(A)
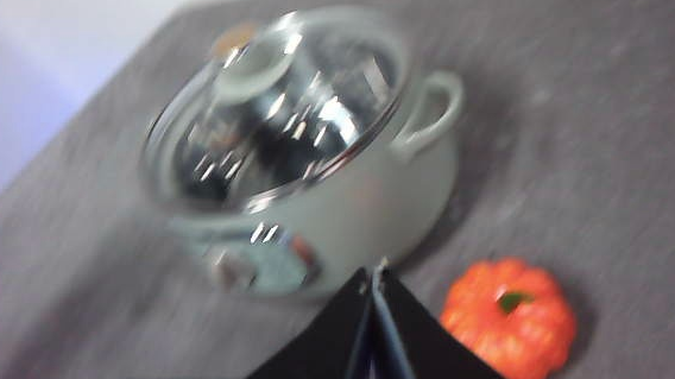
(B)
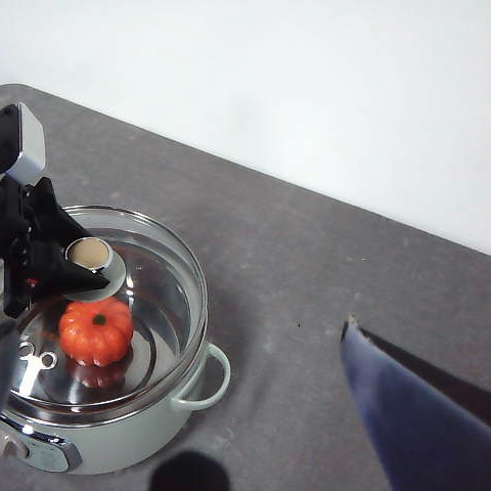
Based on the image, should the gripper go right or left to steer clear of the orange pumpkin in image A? left
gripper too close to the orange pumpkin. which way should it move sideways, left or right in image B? right
